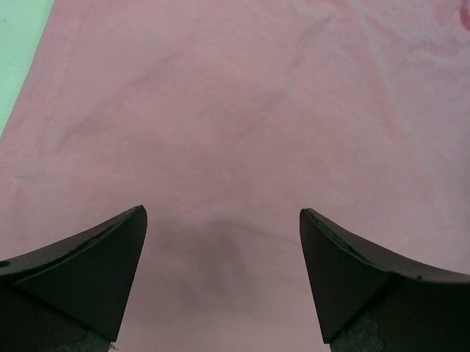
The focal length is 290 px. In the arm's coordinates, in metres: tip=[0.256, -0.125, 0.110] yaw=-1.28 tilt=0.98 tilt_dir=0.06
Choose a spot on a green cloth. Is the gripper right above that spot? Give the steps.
Green cloth: at (23, 17)
Spot straight below the gripper: (191, 206)
Gap right in the image ≈ -0.125 m
Gap up in the image ≈ 0.134 m
Image right, in the arm's axes = (cos(yaw), sin(yaw)) = (cos(-1.28), sin(-1.28)) = (0.287, -0.958)
Image up, in the arm's axes = (-sin(yaw), cos(yaw)) = (0.958, 0.287)
Move = gap right * image right + gap up * image up = -0.125 * (0.287, -0.958) + 0.134 * (0.958, 0.287) = (0.092, 0.158) m
Target = tip + move = (0.256, -0.125) + (0.092, 0.158) = (0.348, 0.033) m
Length of the move = sqrt(0.092^2 + 0.158^2) = 0.183 m
Lined up (within 0.02 m)? 0.183 >= 0.02, so no
